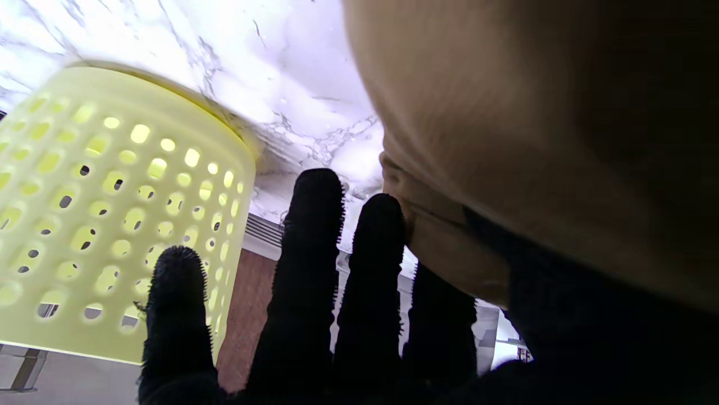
The point at (213, 253) lies at roughly 22.0 centimeters from the camera.
The point at (280, 172) sits deeper in the scene than the point at (210, 190), by 10.1 centimeters.
Looking at the point at (21, 333) and the point at (159, 142), the camera sits closer to the point at (21, 333).
The scene depth at the point at (301, 101) is 20.3 centimeters.
Relative to the camera, the point at (98, 223) sits at a depth of 17.0 centimeters.
Taking depth into account, the point at (98, 223) and the point at (280, 172) are 17.2 centimeters apart.
